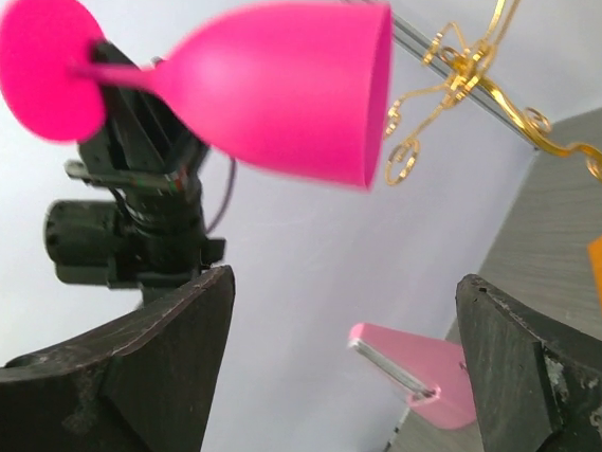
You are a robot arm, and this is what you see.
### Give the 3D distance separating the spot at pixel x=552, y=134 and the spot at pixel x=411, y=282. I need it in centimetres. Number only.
39.1

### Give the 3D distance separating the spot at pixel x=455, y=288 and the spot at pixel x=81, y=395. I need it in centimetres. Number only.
88.4

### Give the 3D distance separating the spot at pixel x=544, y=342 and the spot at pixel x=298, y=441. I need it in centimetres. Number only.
82.3

